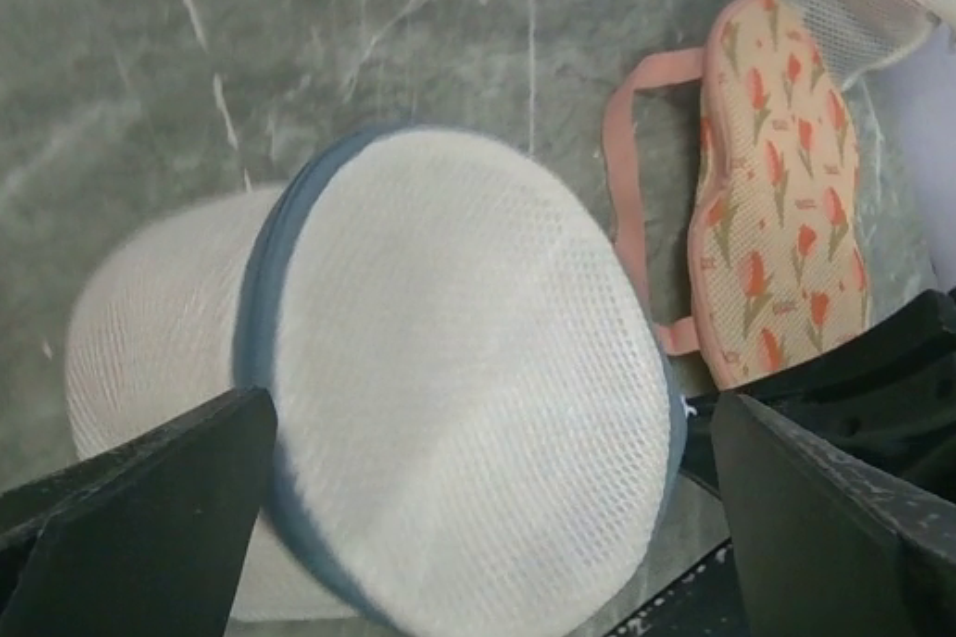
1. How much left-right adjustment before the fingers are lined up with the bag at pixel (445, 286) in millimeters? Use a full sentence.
The sideways correction needed to align the end effector with the bag at pixel (445, 286) is 16 millimetres to the left.
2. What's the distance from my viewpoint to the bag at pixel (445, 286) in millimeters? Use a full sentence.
The bag at pixel (445, 286) lies at roughly 218 millimetres from the camera.
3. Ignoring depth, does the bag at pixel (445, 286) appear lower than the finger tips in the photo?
No.
